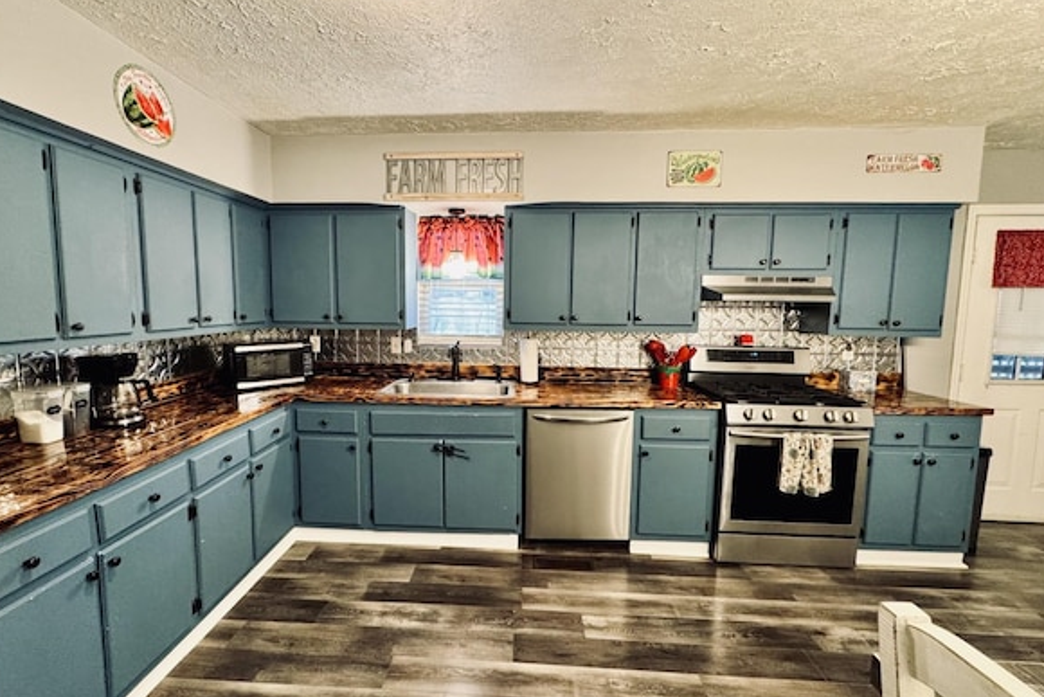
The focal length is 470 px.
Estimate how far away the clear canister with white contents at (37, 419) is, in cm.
190.5
